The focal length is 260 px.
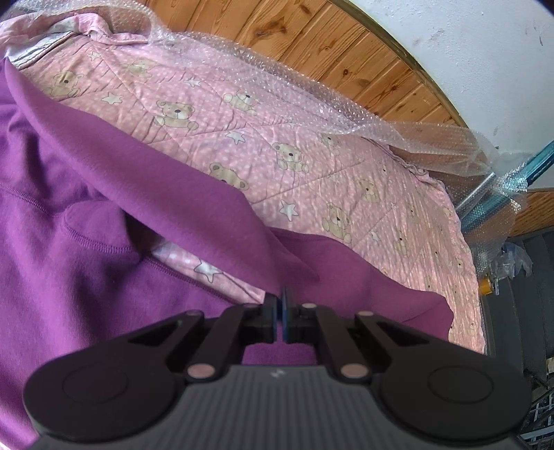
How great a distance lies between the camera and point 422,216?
0.580 meters

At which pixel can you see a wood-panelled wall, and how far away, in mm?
[311, 31], 346 mm

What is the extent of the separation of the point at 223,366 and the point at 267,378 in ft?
0.043

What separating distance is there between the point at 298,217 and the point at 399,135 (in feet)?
1.082

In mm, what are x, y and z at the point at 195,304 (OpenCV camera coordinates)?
(-71, 59, 207)

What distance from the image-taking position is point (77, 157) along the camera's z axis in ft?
0.424

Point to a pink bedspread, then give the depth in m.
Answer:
(311, 138), 0.430 m

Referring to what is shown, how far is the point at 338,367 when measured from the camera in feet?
0.200

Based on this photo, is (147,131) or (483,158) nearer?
(147,131)

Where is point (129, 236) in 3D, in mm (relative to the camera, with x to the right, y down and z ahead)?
(-114, 1, 174)

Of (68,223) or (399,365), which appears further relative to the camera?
(68,223)

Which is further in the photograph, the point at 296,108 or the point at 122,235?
the point at 296,108

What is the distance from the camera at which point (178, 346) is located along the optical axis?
0.230ft

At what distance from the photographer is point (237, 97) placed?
1.191 ft

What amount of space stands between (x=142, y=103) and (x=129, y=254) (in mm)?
214

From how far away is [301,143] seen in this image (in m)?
0.406

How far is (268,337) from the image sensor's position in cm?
9.8

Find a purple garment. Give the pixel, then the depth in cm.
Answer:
(69, 260), 14.0 cm

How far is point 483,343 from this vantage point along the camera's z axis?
53.7cm

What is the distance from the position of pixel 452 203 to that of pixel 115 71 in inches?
37.00
